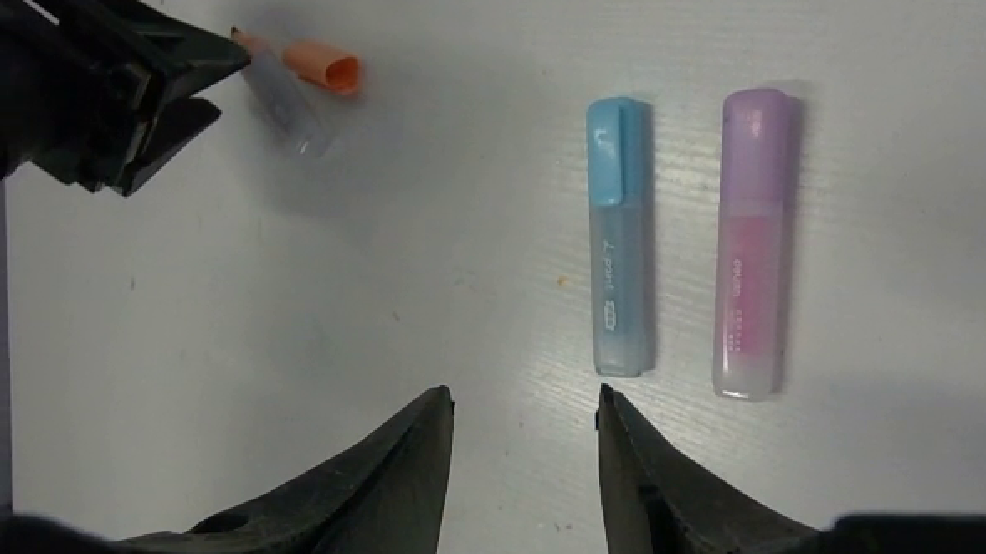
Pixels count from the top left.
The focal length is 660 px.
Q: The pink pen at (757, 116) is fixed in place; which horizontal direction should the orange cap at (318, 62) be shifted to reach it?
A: Right
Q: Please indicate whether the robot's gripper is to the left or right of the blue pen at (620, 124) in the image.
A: Left
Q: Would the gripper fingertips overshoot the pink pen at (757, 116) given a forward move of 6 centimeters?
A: No
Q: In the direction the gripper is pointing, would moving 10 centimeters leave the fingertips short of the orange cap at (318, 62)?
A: Yes
